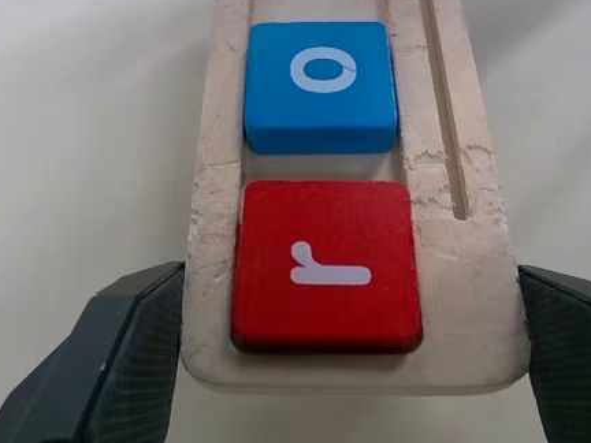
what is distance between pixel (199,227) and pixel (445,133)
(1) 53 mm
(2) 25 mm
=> 1
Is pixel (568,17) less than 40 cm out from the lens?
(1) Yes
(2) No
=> 1
